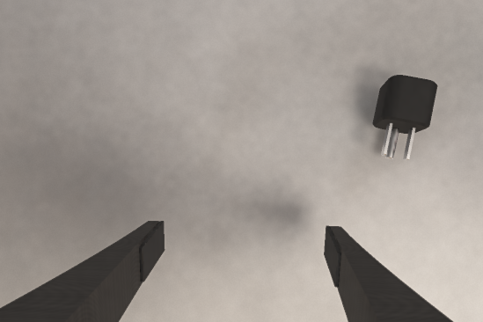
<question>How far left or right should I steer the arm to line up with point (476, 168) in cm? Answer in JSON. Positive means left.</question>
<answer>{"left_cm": -14.3}</answer>
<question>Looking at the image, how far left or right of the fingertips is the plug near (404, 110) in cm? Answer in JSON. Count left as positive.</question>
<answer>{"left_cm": -8.7}</answer>
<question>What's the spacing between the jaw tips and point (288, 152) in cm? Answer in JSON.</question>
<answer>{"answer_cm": 6.5}</answer>
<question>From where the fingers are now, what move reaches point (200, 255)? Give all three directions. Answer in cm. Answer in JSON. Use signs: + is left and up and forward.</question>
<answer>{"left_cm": 3.3, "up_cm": -3.0, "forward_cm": 3.4}</answer>
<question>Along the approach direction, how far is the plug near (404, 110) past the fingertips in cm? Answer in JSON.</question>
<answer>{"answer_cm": 1.2}</answer>
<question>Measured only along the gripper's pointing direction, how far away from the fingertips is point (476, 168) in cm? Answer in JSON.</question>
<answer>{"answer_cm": 3.0}</answer>
